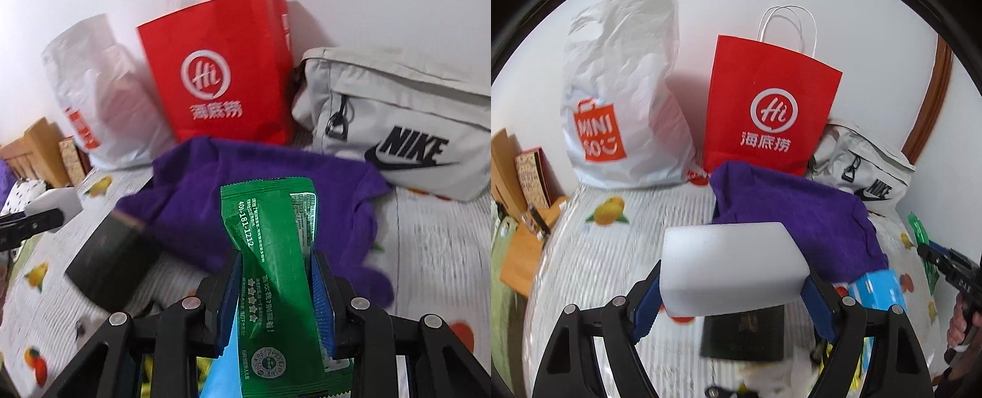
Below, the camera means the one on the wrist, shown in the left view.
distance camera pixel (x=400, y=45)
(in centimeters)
30.6cm.

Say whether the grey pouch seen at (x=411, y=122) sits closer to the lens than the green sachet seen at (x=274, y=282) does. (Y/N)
N.

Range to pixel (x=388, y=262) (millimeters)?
240mm.

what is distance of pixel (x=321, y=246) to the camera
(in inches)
10.7in.

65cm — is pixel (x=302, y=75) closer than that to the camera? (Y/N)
Y.

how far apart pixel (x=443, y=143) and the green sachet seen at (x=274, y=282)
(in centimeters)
29.0cm.

